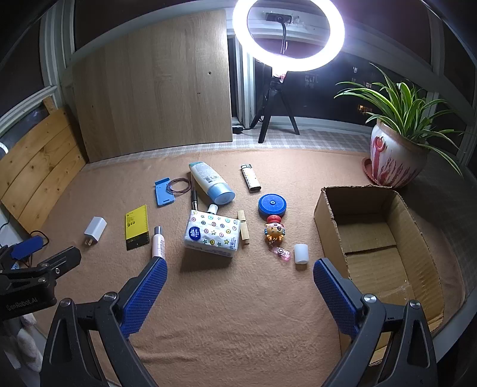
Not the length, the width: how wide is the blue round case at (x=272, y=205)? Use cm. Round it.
approximately 5 cm
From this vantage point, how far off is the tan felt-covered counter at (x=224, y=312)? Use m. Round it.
approximately 0.21 m
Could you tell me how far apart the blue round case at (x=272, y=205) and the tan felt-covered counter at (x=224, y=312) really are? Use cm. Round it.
approximately 19 cm
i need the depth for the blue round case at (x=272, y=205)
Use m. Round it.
approximately 0.31 m
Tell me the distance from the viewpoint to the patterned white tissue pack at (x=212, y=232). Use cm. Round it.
approximately 25 cm
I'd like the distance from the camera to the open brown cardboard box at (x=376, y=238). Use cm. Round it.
approximately 25 cm
